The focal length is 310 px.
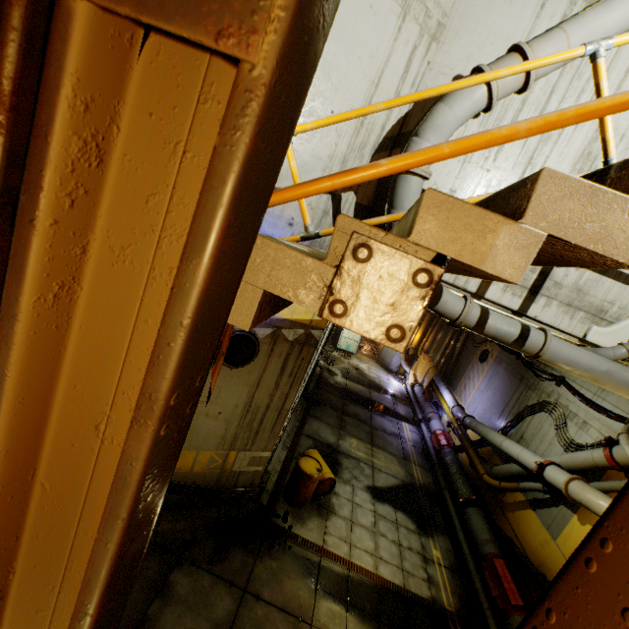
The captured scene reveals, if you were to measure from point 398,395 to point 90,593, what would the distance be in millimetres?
20605

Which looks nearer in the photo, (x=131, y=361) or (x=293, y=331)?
(x=131, y=361)

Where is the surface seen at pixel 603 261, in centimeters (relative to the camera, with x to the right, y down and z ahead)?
(130, -24, 141)

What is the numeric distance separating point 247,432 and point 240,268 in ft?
22.4

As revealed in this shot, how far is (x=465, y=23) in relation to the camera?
5.39 meters

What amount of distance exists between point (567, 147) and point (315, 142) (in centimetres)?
438

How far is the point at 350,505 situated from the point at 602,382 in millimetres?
7483

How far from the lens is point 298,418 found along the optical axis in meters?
13.1

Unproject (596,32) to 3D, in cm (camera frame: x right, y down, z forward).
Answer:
(372, -372, 416)

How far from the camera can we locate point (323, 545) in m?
8.11

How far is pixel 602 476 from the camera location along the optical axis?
8.24 m

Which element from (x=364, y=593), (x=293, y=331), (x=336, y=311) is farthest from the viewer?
(x=364, y=593)

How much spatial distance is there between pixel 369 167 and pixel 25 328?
142cm

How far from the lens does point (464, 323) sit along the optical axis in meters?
5.64

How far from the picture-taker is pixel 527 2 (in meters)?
5.21

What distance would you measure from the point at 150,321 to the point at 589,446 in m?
12.1

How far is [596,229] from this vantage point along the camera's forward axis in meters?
1.31

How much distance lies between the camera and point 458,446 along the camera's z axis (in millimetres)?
15500

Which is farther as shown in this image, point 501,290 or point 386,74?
point 501,290

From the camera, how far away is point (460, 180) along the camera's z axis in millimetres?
5816

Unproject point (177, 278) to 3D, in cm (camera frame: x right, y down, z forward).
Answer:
(-32, -8, 73)

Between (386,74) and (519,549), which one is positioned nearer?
(386,74)

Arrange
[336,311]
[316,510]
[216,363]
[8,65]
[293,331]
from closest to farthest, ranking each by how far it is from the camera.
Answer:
[8,65] → [336,311] → [216,363] → [293,331] → [316,510]
